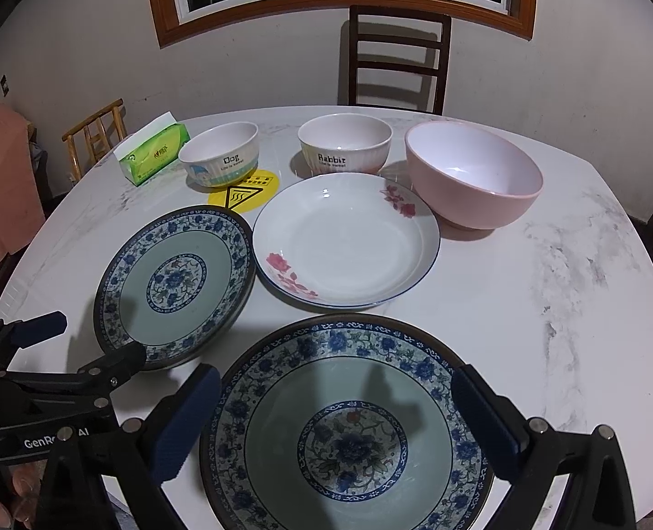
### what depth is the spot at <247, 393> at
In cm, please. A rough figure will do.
18

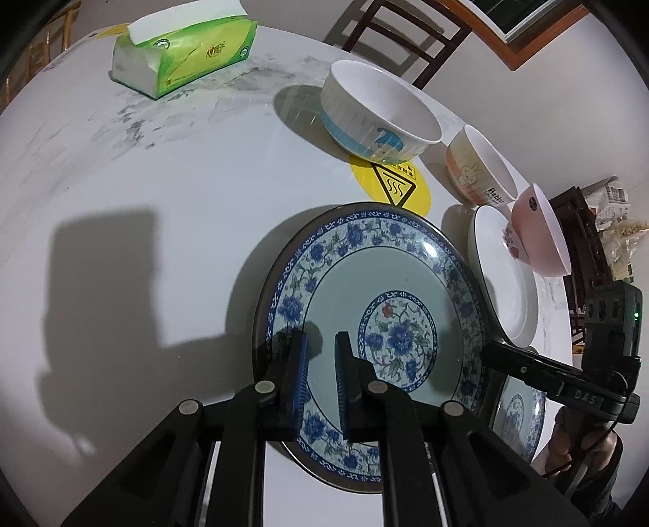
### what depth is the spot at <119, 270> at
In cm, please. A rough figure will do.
11

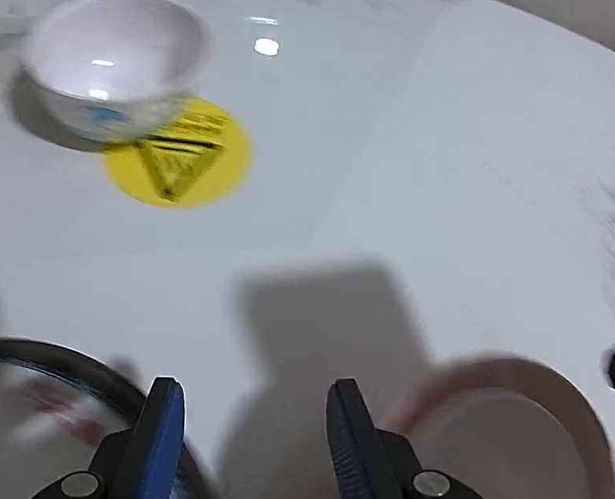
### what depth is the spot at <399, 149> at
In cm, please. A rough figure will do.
37

